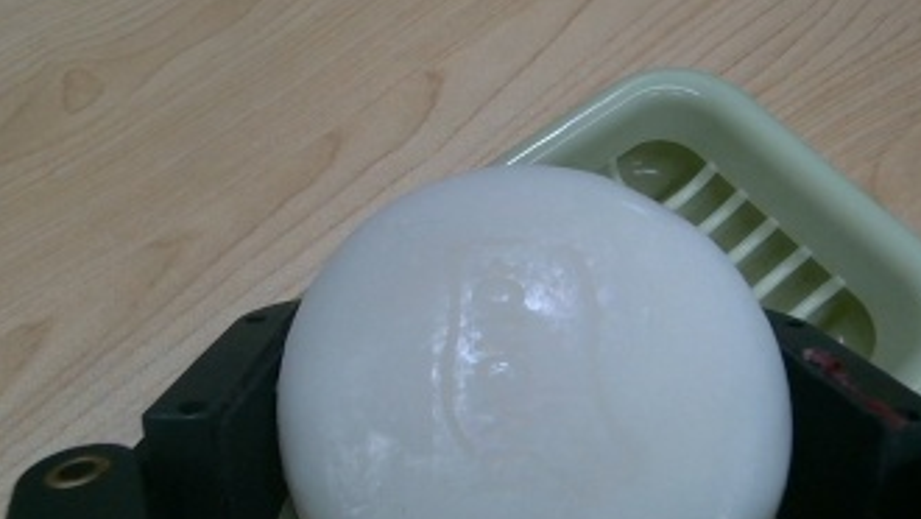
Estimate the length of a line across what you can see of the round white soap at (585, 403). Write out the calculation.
True size: about 6.1 cm
Edge pixels: (280, 403), (785, 403)
Apparent size = 785 - 280 = 505 px
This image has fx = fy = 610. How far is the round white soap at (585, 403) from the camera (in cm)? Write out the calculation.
Distance = focal length * true size / apparent size = 610 * 6.1 / 505 = 7.4 cm
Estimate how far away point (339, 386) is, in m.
0.072
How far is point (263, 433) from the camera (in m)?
0.077
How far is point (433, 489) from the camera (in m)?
0.066
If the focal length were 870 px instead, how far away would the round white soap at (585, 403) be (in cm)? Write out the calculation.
Distance = focal length * true size / apparent size = 870 * 6.1 / 505 = 10.5 cm
